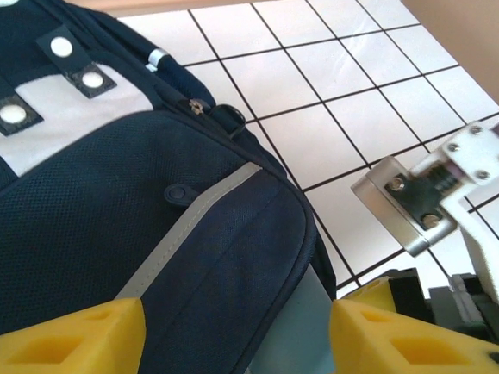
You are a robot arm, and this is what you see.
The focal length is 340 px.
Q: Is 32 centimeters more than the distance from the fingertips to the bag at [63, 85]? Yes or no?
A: Yes.
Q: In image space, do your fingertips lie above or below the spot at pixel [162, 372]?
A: Above.
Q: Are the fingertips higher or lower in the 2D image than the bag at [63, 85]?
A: Lower.
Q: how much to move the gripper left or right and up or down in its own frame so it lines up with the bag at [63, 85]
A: Left: 12.4 centimeters, up: 3.2 centimeters.
